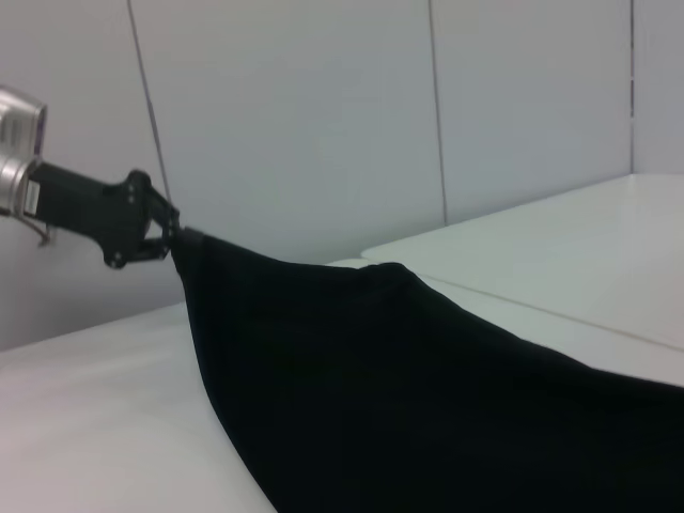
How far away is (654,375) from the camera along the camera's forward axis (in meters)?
0.452

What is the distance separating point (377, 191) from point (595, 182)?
0.441 metres

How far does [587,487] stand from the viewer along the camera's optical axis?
13.34 inches

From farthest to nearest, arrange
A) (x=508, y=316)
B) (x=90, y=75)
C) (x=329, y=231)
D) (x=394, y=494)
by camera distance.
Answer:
(x=329, y=231)
(x=90, y=75)
(x=508, y=316)
(x=394, y=494)

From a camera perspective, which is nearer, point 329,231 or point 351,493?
point 351,493

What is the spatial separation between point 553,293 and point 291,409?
31.3 cm

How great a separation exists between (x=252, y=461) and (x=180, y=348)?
243 millimetres

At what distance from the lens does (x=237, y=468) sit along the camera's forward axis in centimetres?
40.9

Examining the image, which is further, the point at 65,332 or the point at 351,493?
the point at 65,332

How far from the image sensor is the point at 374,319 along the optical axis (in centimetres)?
58.7

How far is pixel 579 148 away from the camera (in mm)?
1105

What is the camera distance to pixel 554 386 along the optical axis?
1.460 feet

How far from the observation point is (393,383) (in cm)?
47.4

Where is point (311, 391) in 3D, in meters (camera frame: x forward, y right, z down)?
(0.473, -0.027, 0.098)

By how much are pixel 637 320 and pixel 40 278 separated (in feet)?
2.062

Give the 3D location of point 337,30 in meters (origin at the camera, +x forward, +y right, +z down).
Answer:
(0.861, -0.015, -0.301)

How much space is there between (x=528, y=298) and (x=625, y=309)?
0.292 feet

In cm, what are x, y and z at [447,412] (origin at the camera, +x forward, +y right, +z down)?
(42.6, 6.5, 10.2)

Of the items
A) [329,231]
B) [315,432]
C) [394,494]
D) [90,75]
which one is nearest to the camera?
[394,494]

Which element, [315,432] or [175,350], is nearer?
[315,432]

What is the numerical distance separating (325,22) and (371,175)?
0.700ft

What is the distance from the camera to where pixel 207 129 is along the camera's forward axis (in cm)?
80.9

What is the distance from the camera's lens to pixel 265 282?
66.5cm
